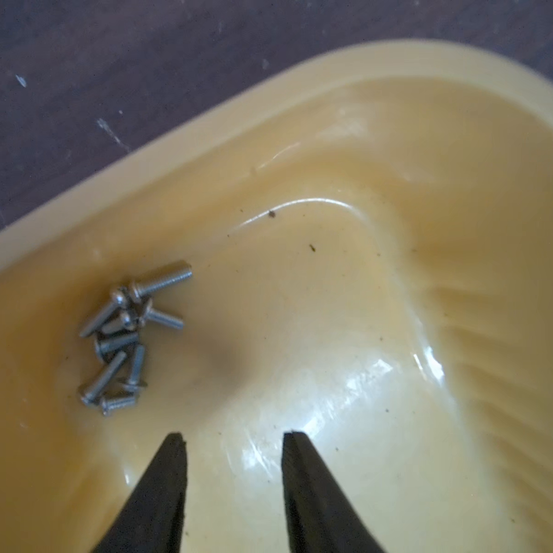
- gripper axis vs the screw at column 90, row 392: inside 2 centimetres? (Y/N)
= N
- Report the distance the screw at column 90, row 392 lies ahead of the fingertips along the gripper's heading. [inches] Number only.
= 1.1
